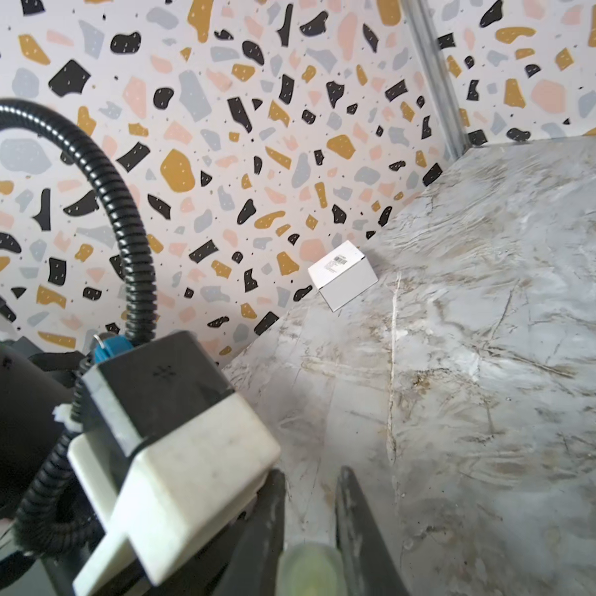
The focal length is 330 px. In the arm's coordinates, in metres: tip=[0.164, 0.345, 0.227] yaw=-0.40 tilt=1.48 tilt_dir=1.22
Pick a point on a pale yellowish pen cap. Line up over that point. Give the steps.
Pale yellowish pen cap: pixel (308, 567)
Going straight down, the gripper lands at: (312, 486)
Offset right in the image ≈ 0.010 m
Offset up in the image ≈ -0.025 m
Image right, in the arm's axes = (cos(yaw), sin(yaw)) = (cos(-0.40), sin(-0.40)) = (0.921, -0.389)
Image up, in the arm's axes = (-sin(yaw), cos(yaw)) = (0.389, 0.921)
Move = offset right × image right + offset up × image up = 0.010 × (0.921, -0.389) + (-0.025) × (0.389, 0.921) = (-0.001, -0.027) m
Target = tip + move = (0.164, 0.345) + (-0.001, -0.027) = (0.163, 0.318) m
Length of the move = √((-0.001)² + (-0.027)²) = 0.027 m
Already lined up (within 0.02 m)? 0.027 ≥ 0.02, so no
